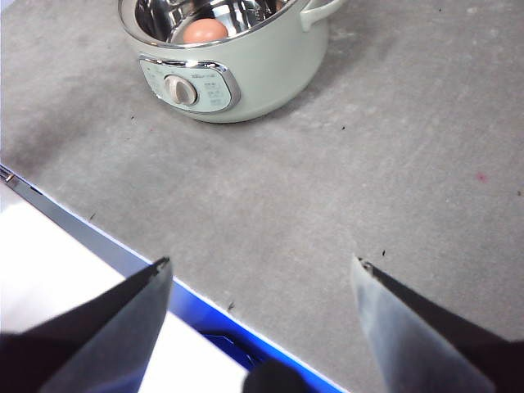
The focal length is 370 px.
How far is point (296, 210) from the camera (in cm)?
40.6
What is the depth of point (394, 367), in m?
0.10
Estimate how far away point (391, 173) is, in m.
0.41
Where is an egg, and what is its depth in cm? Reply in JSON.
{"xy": [205, 31], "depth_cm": 45.6}
